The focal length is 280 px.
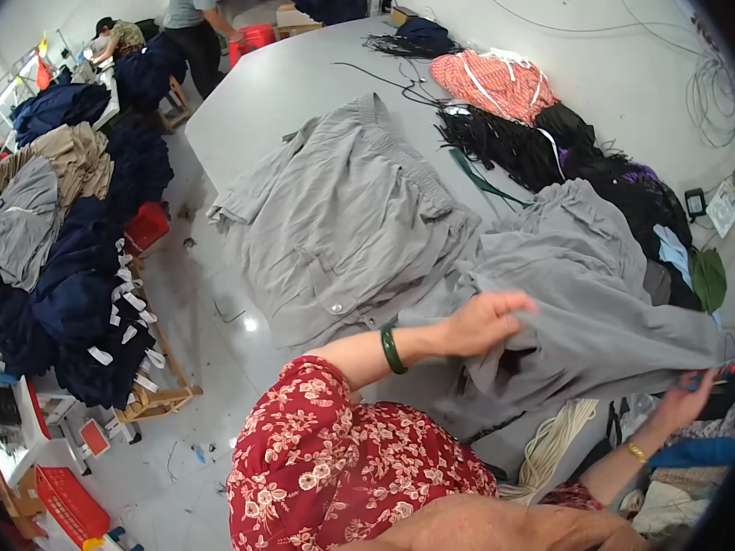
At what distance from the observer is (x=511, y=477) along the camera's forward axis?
44.6 cm

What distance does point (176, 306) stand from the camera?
1225mm

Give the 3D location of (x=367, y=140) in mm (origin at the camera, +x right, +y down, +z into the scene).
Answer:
(3, -312, 604)

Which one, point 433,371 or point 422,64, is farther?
point 422,64

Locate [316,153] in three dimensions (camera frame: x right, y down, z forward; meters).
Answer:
(-0.109, -0.268, 0.570)

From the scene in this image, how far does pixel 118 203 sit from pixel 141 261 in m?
0.50

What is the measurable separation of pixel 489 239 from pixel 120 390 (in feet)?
3.90

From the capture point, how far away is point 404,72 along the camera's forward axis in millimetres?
811

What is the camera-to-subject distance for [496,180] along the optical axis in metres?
0.68

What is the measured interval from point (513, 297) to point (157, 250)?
1697 millimetres

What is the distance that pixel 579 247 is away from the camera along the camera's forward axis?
36.8cm

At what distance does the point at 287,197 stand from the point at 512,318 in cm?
45.4

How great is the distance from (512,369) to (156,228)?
1773 mm

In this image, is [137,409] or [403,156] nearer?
[403,156]

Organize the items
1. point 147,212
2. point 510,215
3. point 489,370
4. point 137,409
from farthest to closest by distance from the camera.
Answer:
point 147,212, point 137,409, point 510,215, point 489,370

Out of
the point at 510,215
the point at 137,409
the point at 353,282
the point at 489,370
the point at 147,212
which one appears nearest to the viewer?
the point at 489,370

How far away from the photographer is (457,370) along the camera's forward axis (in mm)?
515

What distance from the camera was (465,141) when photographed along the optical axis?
0.69 meters

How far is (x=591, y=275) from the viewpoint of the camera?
0.33m

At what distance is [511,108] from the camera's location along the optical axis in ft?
2.24

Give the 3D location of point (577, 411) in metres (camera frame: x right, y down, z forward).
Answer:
(0.507, 0.325, 0.474)

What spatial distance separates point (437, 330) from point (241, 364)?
121.8cm

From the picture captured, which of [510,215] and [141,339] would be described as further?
[141,339]
